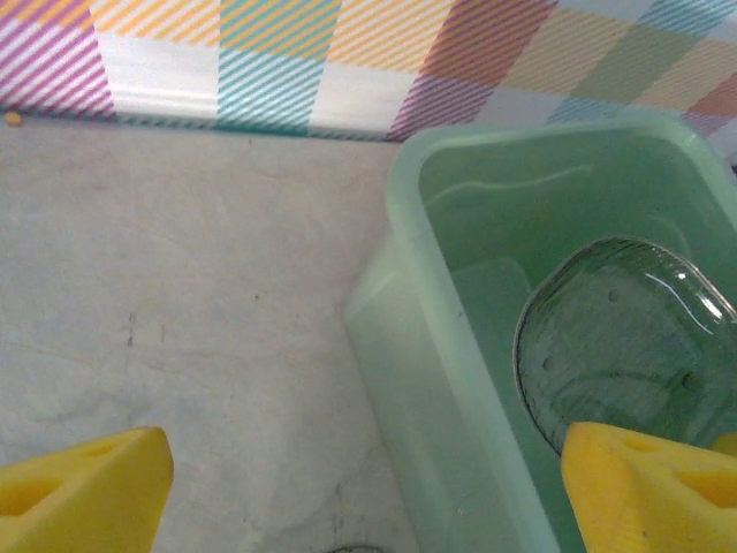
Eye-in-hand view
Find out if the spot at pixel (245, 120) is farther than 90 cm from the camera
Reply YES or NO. NO
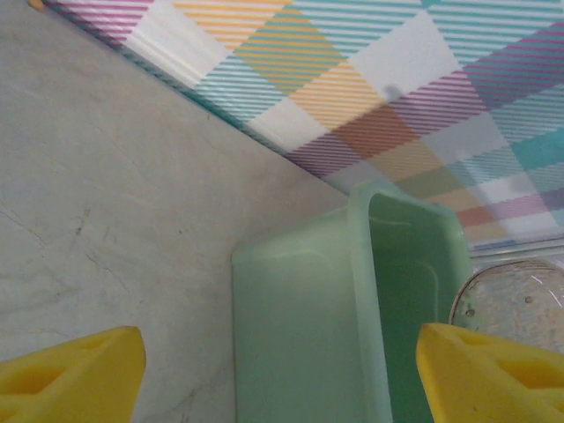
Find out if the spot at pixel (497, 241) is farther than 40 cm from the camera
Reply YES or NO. YES
